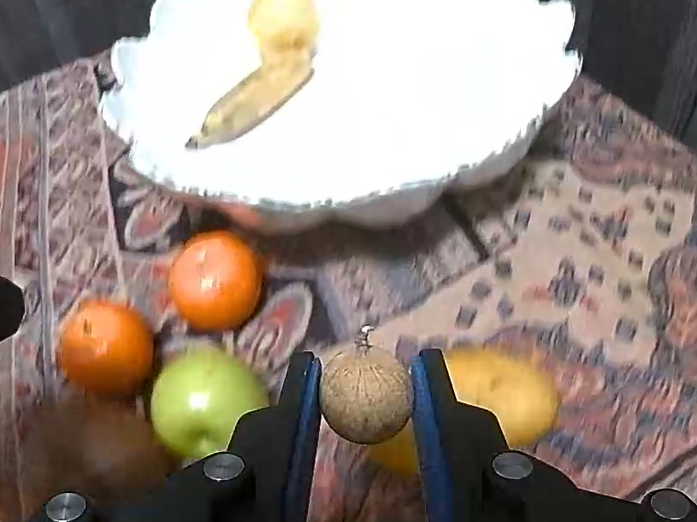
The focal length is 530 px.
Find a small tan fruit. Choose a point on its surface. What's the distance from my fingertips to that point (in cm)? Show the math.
Where the fingertips would meet: at (368, 372), depth: about 12.9 cm
Small tan fruit: at (366, 398), depth: about 10.6 cm
Ahead = object depth - fingertip depth = 10.6 - 12.9 = -2.3 cm
Right of the fingertips: about -0.1 cm
Down from the fingertips: about -0.1 cm
Total distance = sqrt(ahead^2 + right^2 + down^2) = sqrt((-2.3)^2 + (-0.1)^2 + (-0.1)^2) = 2.3 cm
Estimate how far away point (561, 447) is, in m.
0.197
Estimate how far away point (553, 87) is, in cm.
25.5
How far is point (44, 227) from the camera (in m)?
0.301
